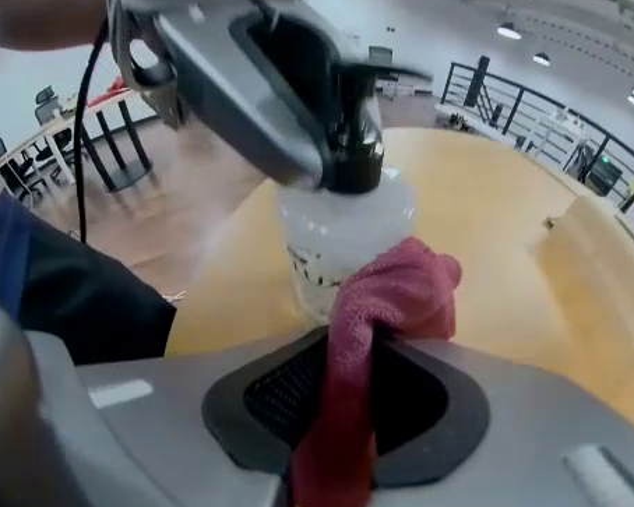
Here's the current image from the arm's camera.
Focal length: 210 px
Q: Let me know the depth of the red cloth at column 380, row 298. [inches] Roughly is fine.
A: 4 inches.
Q: Please estimate how far point column 355, row 199 lies from the red cloth at column 380, row 298. [inches] Roughly is fine.
A: 2 inches.
Q: Distance, point column 419, row 316 to point column 441, row 77? [inches] Roughly is fine.
A: 208 inches.
Q: Quick one: depth of point column 464, row 53? [inches] Roughly is fine.
A: 99 inches.
Q: Range to point column 485, row 267? [inches] Roughly is fine.
A: 8 inches.
Q: For this image, determine the depth of point column 419, row 316. [inches] Roughly is fine.
A: 4 inches.
Q: Camera distance of point column 310, row 186? [inches] Roughly is fine.
A: 3 inches.
